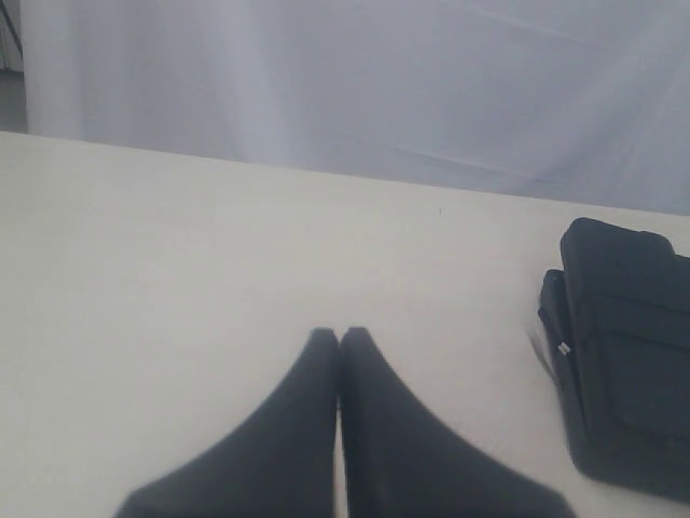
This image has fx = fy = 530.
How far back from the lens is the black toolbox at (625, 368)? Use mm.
The black toolbox at (625, 368) sits about 351mm away.
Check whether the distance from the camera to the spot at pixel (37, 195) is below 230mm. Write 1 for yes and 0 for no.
0
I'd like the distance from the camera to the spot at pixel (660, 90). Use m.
Around 1.023m.
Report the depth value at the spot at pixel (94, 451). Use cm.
30.4cm from the camera.
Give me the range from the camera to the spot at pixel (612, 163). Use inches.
The camera is 42.8in from the spot at pixel (612, 163).
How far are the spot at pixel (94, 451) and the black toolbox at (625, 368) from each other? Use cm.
About 33.1cm apart.
